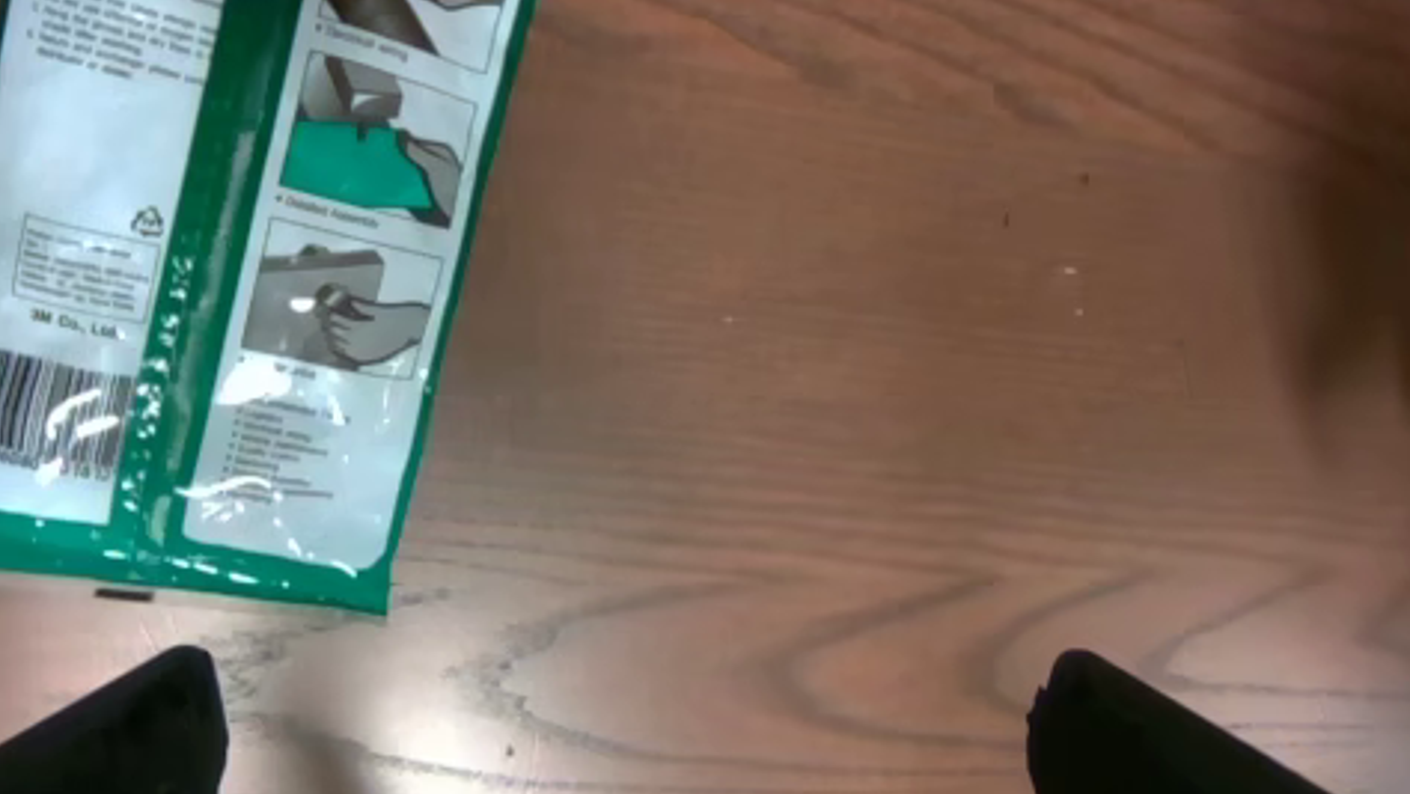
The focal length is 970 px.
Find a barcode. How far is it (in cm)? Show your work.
Location: (55, 405)
Endpoints: (42, 468), (64, 363)
Apparent size = √((64 − 42)² + (468 − 363)²) = 107 px
Actual size ≈ 3.1 cm
Depth = focal length × actual size ÷ apparent size = 970 × 3.1 ÷ 107 = 28.1 cm
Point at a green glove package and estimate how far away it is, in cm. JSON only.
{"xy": [260, 52], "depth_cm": 26.3}
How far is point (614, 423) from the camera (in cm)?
33.4
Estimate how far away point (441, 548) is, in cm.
32.4
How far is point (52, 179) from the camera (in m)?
0.256
